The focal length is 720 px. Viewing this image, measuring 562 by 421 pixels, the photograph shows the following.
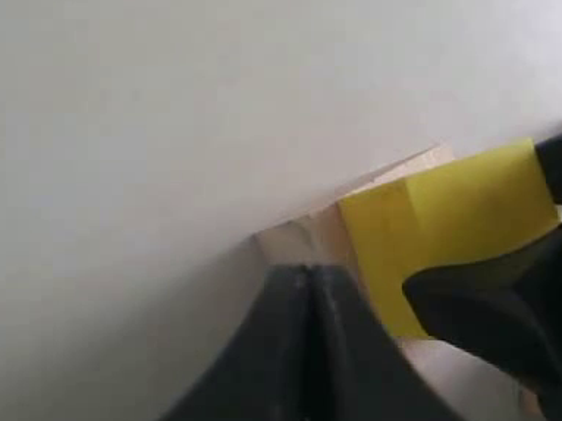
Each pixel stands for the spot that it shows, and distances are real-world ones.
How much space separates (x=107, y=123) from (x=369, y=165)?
14.6 centimetres

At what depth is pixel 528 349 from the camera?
21.9cm

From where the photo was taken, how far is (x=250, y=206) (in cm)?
38.3

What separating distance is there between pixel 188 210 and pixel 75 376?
0.091 meters

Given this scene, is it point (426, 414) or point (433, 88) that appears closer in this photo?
point (426, 414)

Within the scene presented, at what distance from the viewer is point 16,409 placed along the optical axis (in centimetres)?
33.4

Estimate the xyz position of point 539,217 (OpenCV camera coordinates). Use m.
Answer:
(0.098, 0.003, 0.274)

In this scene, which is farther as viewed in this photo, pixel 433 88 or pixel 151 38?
pixel 433 88

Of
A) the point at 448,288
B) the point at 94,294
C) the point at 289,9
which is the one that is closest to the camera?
the point at 448,288

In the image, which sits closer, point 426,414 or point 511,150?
point 426,414

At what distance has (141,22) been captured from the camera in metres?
0.376

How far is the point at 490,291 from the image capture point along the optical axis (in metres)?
0.222

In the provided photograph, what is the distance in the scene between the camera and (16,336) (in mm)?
338

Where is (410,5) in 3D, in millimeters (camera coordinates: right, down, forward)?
(80, -128, 436)

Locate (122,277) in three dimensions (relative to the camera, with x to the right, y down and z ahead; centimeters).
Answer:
(-7.6, 3.2, 35.6)

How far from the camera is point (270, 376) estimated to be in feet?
0.277

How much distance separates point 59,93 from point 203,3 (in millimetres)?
92

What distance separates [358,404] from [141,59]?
1.054 feet

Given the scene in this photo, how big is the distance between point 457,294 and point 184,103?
197 mm

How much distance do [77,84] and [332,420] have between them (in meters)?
0.313

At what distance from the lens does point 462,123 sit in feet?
1.432

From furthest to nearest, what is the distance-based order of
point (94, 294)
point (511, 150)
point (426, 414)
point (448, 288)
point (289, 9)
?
point (289, 9) > point (94, 294) > point (511, 150) > point (448, 288) > point (426, 414)

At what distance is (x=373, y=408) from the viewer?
0.078 meters
